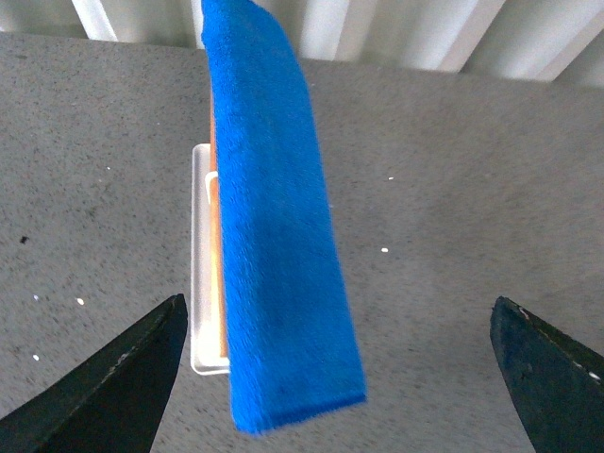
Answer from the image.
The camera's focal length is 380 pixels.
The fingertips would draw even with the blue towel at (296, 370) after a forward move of 6 cm.
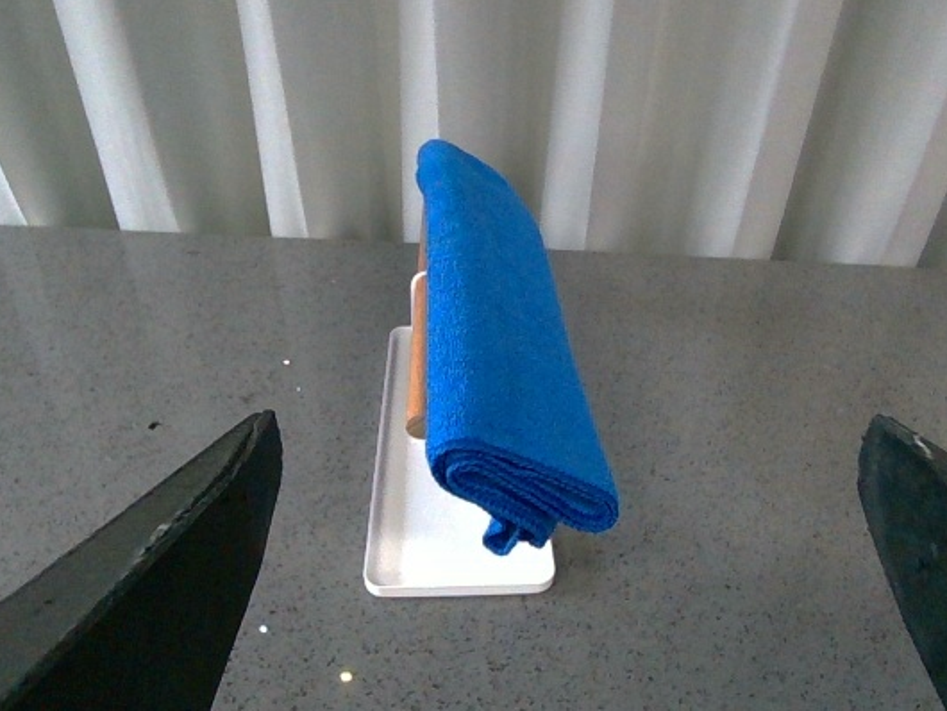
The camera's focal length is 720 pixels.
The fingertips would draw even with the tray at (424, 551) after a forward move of 21 cm.
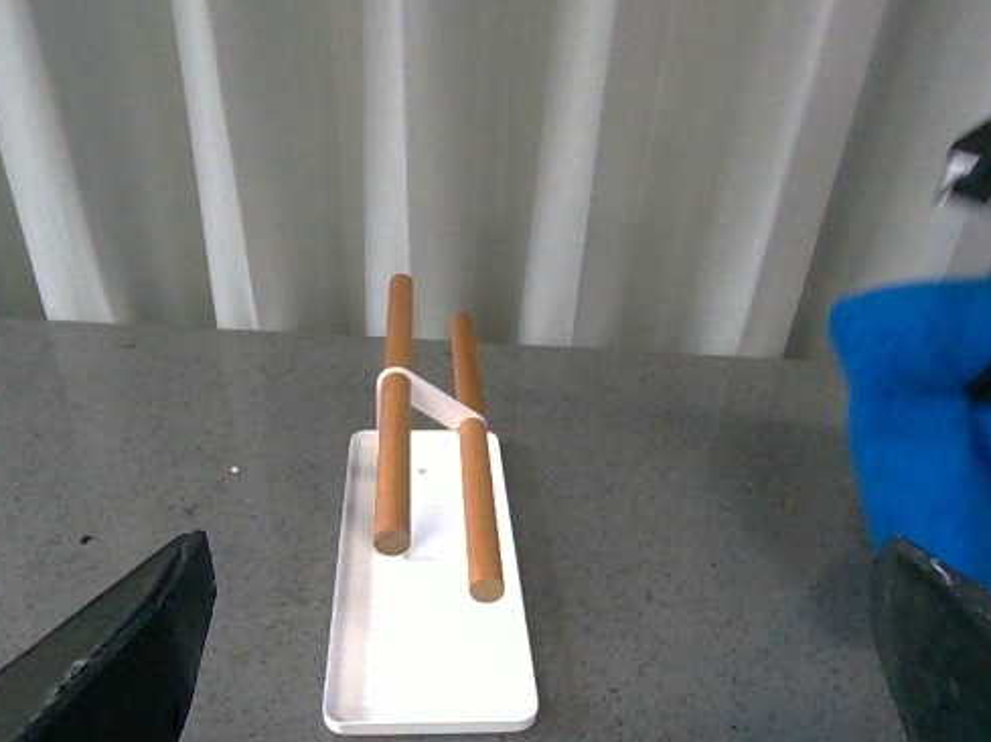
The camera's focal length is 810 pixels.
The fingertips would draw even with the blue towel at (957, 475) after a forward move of 23 cm.
